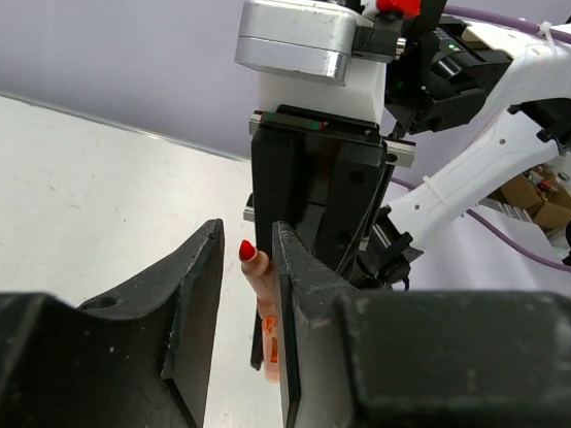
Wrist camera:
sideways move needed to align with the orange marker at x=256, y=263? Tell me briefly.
4 mm to the right, approximately.

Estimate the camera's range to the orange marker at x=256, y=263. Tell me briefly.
Close to 147 mm.

